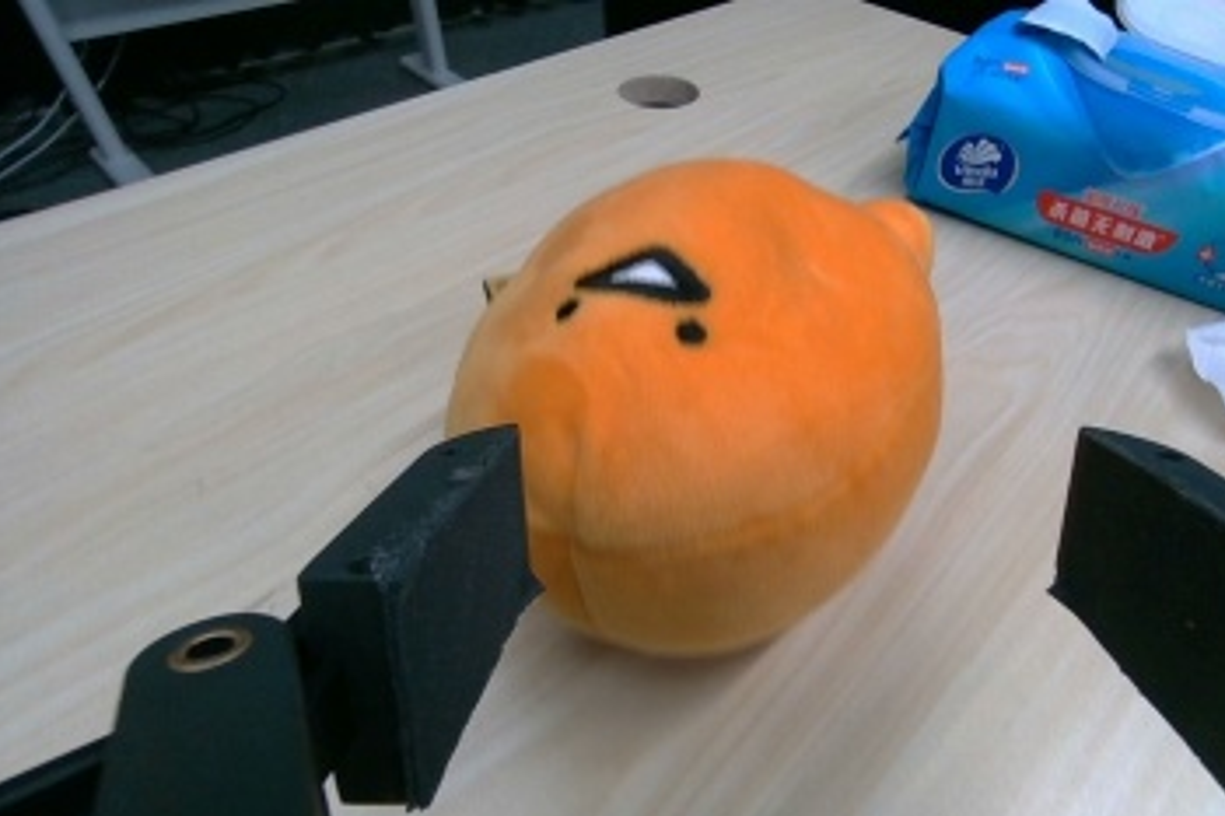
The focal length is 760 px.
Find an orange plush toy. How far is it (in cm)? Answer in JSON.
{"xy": [705, 348], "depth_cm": 14.8}
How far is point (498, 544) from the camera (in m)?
0.088
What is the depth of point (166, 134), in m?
1.734
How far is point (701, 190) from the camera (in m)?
0.176
